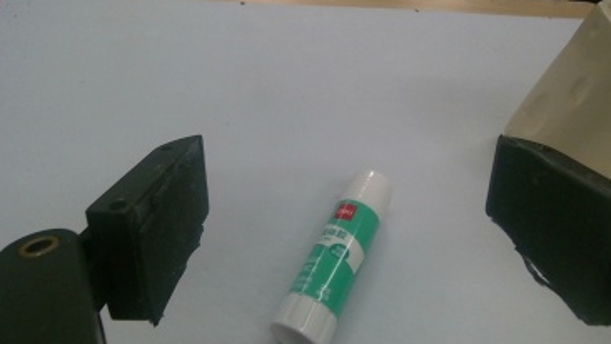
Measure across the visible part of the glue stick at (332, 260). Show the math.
Actual size ≈ 2.3 cm
Edges: (310, 251), (358, 271)
Apparent size = √((358 - 310)² + (271 - 251)²) = 52 px
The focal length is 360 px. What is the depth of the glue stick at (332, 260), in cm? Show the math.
Depth = focal length · actual size / apparent size = 360 · 2.3 / 52 = 15.9 cm
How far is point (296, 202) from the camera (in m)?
0.21
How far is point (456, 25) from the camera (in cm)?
41.0
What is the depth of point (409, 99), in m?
0.30
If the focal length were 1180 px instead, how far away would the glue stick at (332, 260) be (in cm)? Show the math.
Depth = focal length · actual size / apparent size = 1180 · 2.3 / 52 = 52.2 cm
